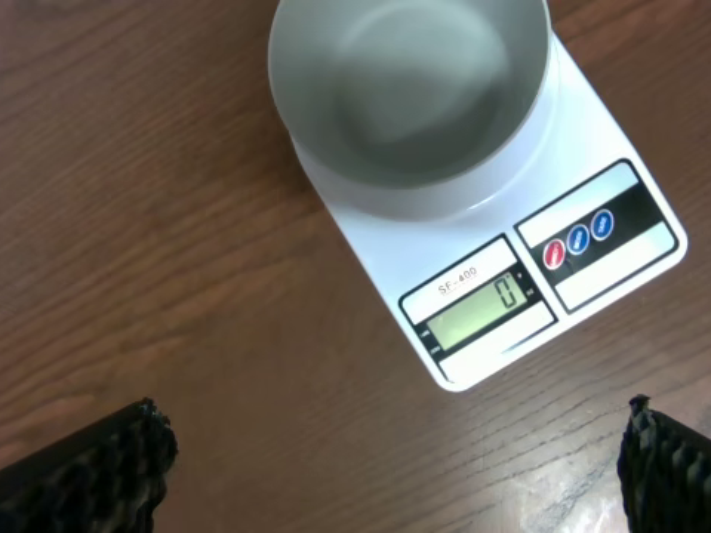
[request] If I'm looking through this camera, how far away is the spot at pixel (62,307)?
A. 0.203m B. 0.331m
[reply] B. 0.331m
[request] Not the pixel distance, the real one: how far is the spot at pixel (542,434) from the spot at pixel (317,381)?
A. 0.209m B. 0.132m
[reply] B. 0.132m
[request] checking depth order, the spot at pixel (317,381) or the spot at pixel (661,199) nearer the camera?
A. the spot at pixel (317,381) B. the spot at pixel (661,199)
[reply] B. the spot at pixel (661,199)
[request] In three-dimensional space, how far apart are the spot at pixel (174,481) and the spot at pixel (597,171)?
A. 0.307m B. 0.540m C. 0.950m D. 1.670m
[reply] A. 0.307m
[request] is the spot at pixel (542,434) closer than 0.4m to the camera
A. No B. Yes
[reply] B. Yes
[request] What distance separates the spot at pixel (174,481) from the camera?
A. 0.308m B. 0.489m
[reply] A. 0.308m
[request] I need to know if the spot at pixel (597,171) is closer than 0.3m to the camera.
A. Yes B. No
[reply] A. Yes
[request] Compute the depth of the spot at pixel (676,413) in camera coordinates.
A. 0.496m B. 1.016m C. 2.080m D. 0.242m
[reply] D. 0.242m
